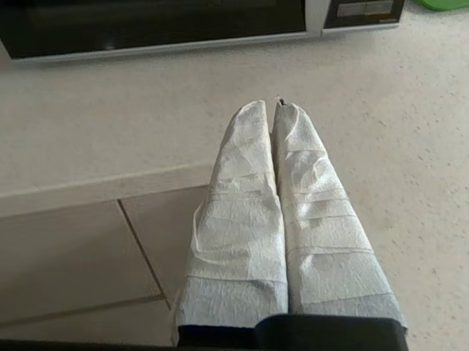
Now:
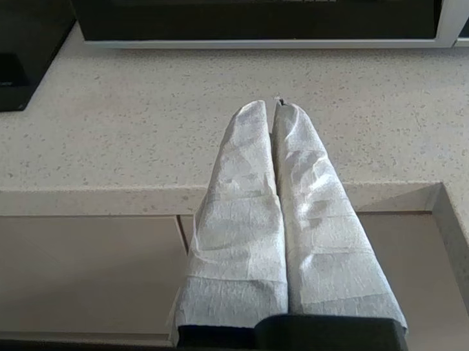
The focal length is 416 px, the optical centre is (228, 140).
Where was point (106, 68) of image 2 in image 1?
[34, 80]
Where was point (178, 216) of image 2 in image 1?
[119, 200]
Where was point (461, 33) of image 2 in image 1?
[325, 25]
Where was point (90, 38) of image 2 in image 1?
[16, 56]
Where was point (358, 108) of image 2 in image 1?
[253, 93]
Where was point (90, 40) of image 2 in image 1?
[17, 58]
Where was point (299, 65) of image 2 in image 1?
[203, 61]
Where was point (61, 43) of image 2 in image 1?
out of view
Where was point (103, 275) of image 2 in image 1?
[59, 259]
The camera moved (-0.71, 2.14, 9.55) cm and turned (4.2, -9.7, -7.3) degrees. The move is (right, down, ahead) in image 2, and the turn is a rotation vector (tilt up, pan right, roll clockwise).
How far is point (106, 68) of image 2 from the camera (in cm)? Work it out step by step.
Match in image 1: (34, 80)
Lens distortion: small
With the camera's turn undone = (34, 80) rotated by (-4.2, 9.7, 7.3) degrees = (122, 95)
Disparity in y = 95 − 68 = 27 px
Pixels from centre = 95 − 140 = -45 px
Depth = (focal length × move down − pixels from centre × move ahead) ÷ disparity = (416 × 2.14 − (-45) × 9.55) ÷ 27 = (890.24 − (-429.75)) ÷ 27 = 1319.99 ÷ 27 = 48.9 cm
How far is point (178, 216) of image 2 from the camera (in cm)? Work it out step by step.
Match in image 1: (119, 200)
Lens distortion: small
With the camera's turn undone = (119, 200) rotated by (-4.2, 9.7, 7.3) degrees = (182, 219)
Disparity in x = 182 − 178 = 4 px, too small to triangulate
Estimated depth ≈ 38.8 cm
